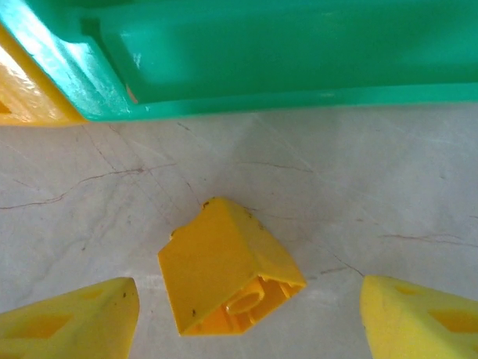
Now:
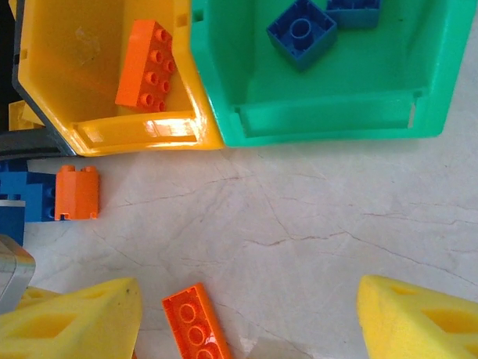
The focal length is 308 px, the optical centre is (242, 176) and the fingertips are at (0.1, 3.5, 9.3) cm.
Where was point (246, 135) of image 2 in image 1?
[134, 99]
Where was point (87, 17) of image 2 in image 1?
out of view
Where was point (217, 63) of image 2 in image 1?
out of view
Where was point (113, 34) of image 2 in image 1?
out of view
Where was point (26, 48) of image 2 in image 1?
out of view
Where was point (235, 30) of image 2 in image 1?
out of view
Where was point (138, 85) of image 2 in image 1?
out of view
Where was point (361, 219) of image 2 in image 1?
[379, 244]
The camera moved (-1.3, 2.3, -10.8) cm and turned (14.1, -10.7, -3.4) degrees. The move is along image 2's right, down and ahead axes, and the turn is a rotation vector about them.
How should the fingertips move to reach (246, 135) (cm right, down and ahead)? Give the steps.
Same point in image 1: (134, 99)
Lens distortion: small
With the camera's turn undone = (134, 99) rotated by (-14.1, 10.7, 3.4) degrees = (200, 174)
Shift in x = 200 - 246 = -46 px
Pixels from centre = 200 - 242 = -42 px
Depth = (focal length · move right - pixels from centre · move ahead) / shift = (308 · (-1.3) - (-42) · (-10.8)) / (-46) = (-400.4 - 453.6) / (-46) = -854 / (-46) = 18.6 cm
Right of the camera = (x - centre x) · depth / focal length = (246 - 242) · 18.6 / 308 = 0.2 cm
Down from the camera = (y - centre y) · depth / focal length = (135 - 176) · 18.6 / 308 = -2.5 cm
Offset = (right, down, depth) - fingertips = (0.2, -2.5, 18.6) - (0.1, 3.5, 9.3) = (0.1, -6.0, 9.3) cm
Would closing now pinch that exact spot? no
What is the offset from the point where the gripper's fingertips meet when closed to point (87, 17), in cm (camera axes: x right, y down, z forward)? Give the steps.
Same point in image 1: out of view, so can't triangulate
Estimated depth ≈ 23.0 cm
Right of the camera ≈ -11.8 cm
Down from the camera ≈ -12.0 cm
Offset = (right, down, depth) - fingertips = (-11.8, -12.0, 23.0) - (0.1, 3.5, 9.3) = (-11.9, -15.5, 13.7) cm
Would closing now pinch that exact spot? no
